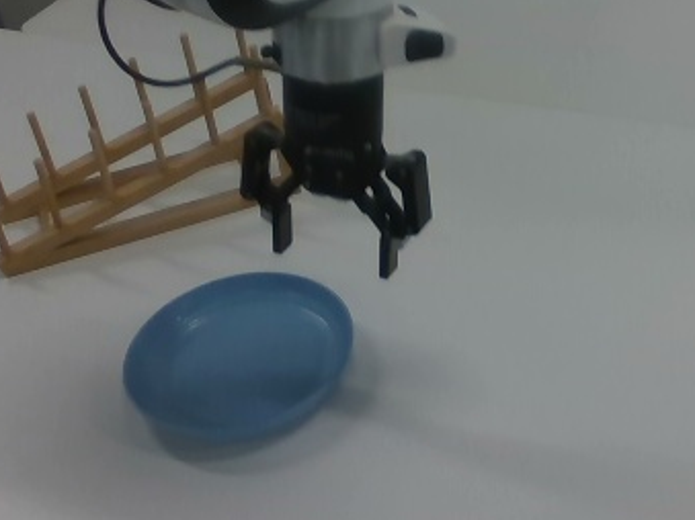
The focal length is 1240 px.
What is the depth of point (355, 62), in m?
0.865
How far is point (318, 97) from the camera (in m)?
0.880
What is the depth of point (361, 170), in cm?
92.2
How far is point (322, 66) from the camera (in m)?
0.863
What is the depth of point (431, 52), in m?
0.899
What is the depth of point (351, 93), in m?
0.881
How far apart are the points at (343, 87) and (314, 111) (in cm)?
2.7
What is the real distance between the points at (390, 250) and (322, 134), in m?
0.114
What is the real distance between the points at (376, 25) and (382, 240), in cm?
17.2
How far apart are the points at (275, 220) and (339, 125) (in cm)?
12.3
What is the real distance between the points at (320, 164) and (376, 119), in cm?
6.0
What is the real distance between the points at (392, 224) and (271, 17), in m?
0.211
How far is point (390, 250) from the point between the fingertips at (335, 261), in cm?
5.6
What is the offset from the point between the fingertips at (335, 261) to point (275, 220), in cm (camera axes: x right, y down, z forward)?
-4.6, -3.3, -0.7
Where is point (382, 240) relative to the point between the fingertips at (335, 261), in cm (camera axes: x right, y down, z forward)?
3.8, -1.9, -4.0
